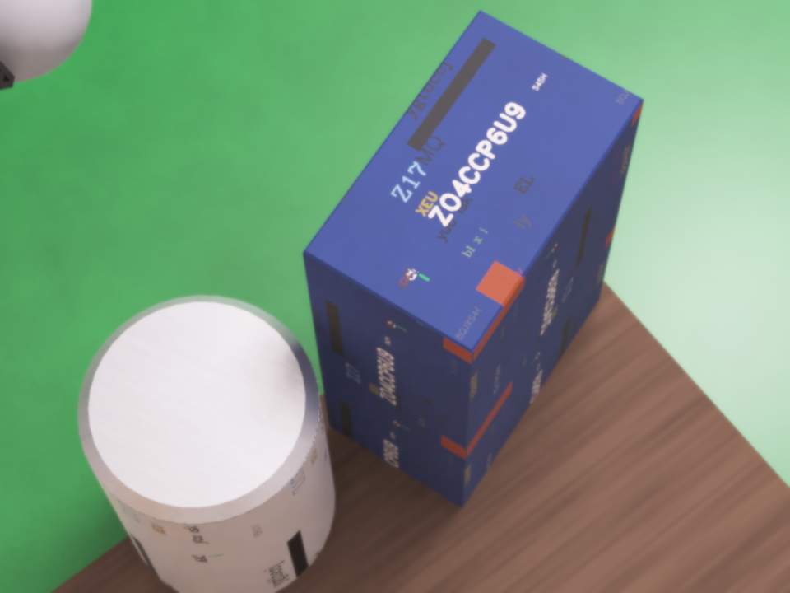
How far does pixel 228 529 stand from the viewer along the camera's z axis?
55.4 cm

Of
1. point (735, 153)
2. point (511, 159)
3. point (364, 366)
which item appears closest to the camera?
point (511, 159)

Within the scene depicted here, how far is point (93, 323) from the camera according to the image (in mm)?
685

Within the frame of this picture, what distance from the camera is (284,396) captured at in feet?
1.821

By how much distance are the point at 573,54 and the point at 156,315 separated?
0.239 m

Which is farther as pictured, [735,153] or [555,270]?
[735,153]

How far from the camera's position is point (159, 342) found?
1.845 ft

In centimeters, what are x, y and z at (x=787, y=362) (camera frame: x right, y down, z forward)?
(14.5, 2.4, 67.4)

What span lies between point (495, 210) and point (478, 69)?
0.047 meters

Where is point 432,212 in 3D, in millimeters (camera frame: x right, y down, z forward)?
(11, -24, 528)

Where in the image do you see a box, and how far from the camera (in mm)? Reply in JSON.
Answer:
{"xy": [469, 254], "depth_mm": 522}

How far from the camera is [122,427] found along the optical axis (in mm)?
552

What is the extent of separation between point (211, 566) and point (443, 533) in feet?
0.322

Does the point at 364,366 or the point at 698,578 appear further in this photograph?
the point at 698,578

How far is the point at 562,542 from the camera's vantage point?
25.54 inches

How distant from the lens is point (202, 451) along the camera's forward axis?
0.549 meters

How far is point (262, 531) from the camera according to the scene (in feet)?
1.869

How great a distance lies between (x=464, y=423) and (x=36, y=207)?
222 mm
